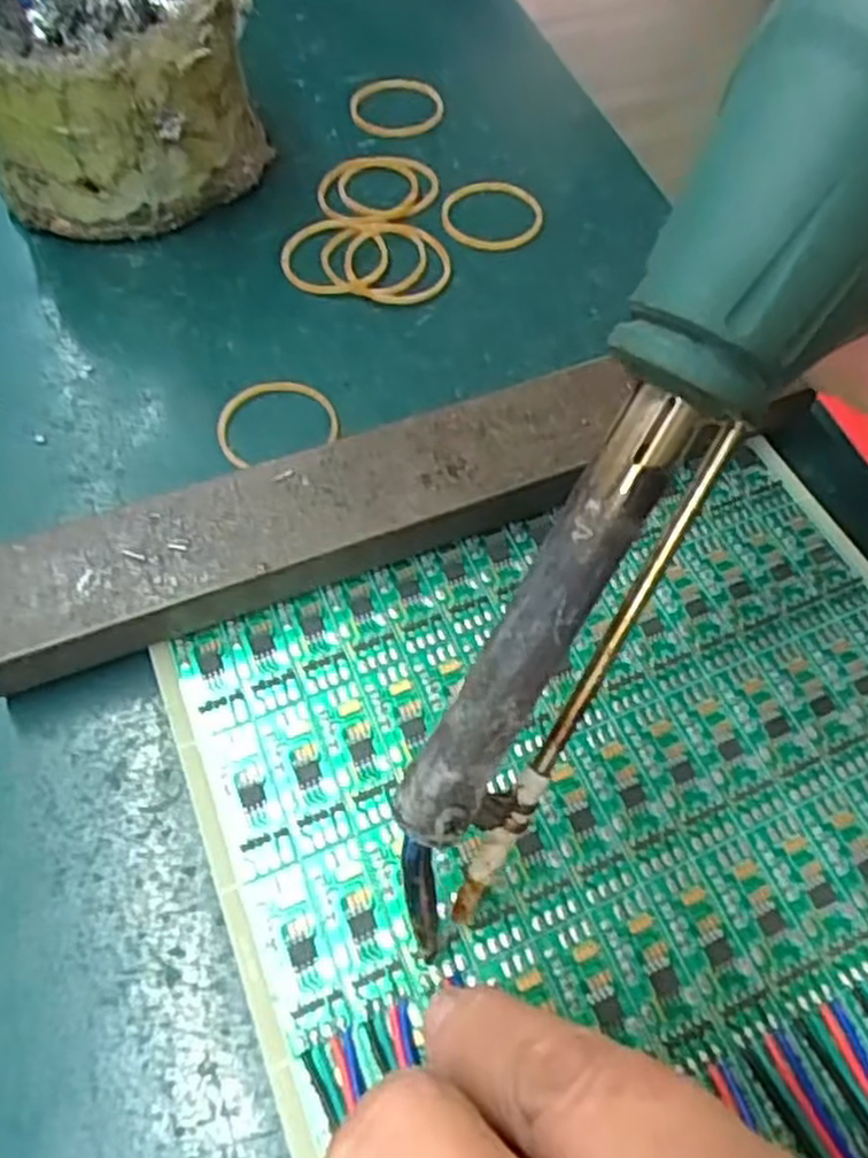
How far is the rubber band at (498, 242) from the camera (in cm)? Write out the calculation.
Edges: (440, 216), (544, 216)
True size ≈ 3.4 cm
Size in pixels = 544 - 440 = 104 px
Focal length ≈ 900 px
Distance = focal length · true size / size in pixels = 900 · 3.4 / 104 = 29.4 cm
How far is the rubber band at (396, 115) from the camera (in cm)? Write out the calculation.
Edges: (348, 108), (445, 108)
True size ≈ 3.5 cm
Size in pixels = 445 - 348 = 97 px
Distance = focal length · true size / size in pixels = 900 · 3.5 / 97 = 32.5 cm
